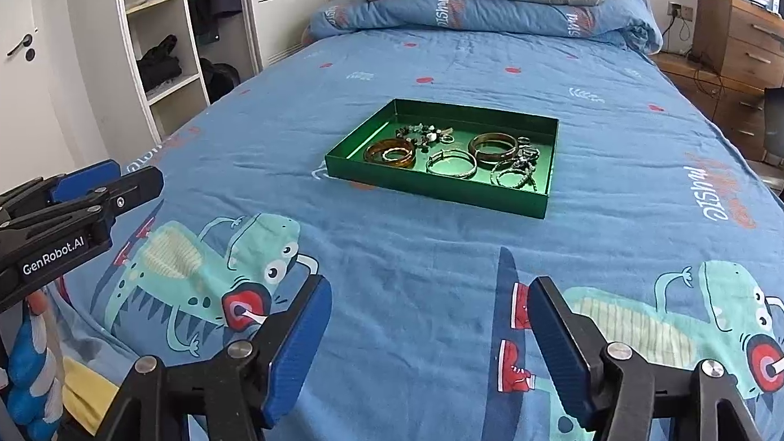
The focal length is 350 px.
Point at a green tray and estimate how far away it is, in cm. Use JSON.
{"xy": [347, 164], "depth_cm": 46.0}
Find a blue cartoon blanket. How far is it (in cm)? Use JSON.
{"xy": [428, 421], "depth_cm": 22.3}
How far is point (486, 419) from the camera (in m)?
0.221
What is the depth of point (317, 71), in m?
0.965
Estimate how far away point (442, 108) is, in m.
0.603
